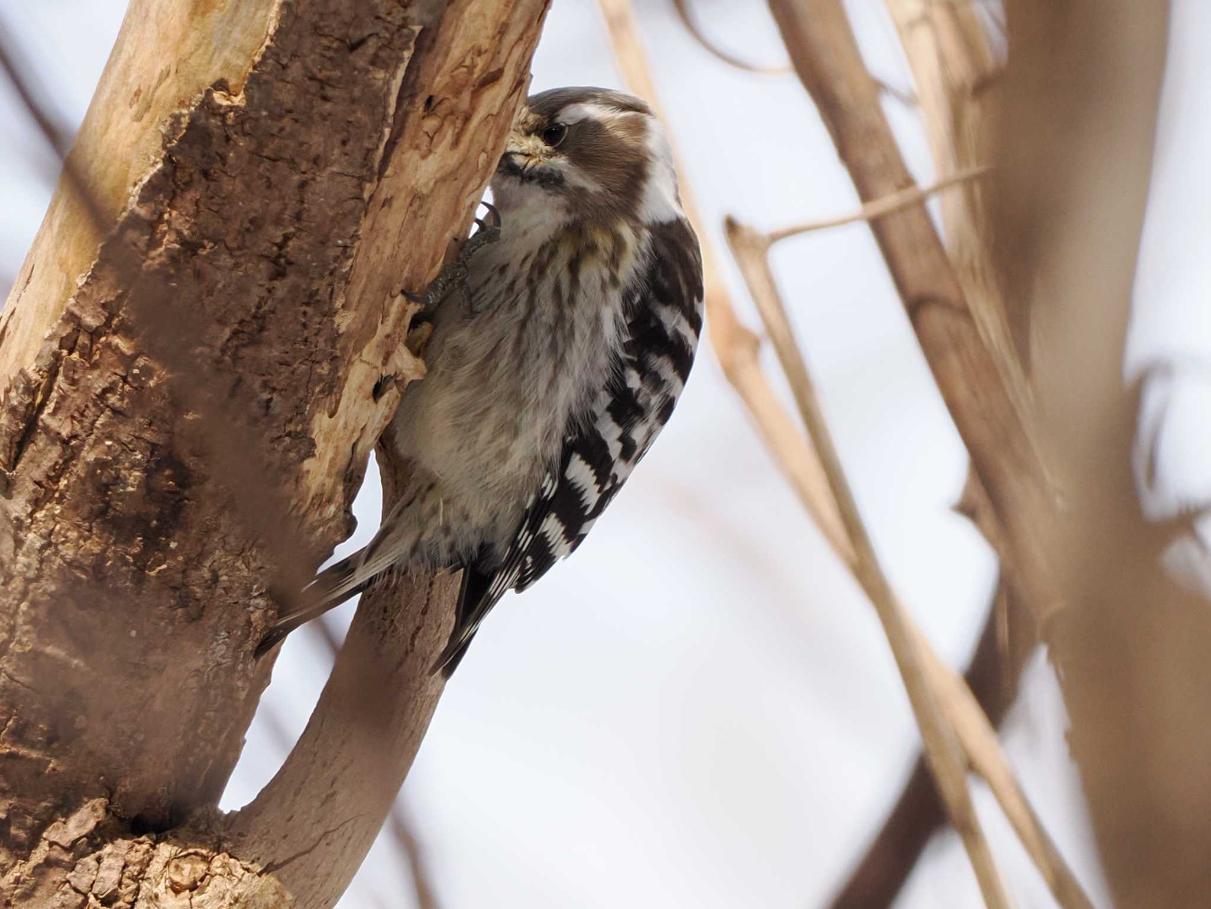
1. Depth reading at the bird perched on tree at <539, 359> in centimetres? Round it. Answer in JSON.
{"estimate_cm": 28}
